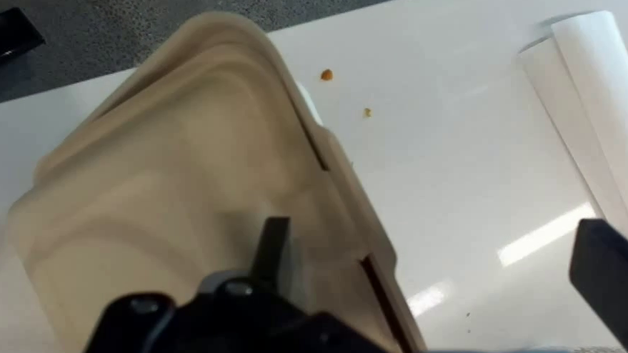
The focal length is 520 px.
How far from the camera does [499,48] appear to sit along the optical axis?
37.4cm

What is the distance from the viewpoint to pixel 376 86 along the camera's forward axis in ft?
1.098

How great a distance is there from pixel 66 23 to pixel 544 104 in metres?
1.038

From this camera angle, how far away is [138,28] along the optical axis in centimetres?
116.3

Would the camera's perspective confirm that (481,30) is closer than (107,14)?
Yes

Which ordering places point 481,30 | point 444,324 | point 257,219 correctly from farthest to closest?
point 481,30 > point 444,324 > point 257,219

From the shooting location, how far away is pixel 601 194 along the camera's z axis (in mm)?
375

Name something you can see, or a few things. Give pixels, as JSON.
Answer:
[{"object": "pack", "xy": [156, 205]}]

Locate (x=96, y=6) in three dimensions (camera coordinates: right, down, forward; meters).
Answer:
(-0.463, -0.363, 1.141)

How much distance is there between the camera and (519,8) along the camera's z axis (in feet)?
1.268

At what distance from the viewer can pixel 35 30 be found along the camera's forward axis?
1.006 m

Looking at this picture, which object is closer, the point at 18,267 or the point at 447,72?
the point at 18,267

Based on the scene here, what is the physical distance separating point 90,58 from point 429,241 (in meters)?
0.997

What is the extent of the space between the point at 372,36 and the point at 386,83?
0.033 meters

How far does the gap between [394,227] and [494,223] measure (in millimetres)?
74

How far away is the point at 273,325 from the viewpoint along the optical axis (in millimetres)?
96

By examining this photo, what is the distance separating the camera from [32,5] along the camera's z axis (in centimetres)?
109.9

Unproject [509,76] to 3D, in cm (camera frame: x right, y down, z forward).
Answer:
(14.0, -7.1, 37.2)
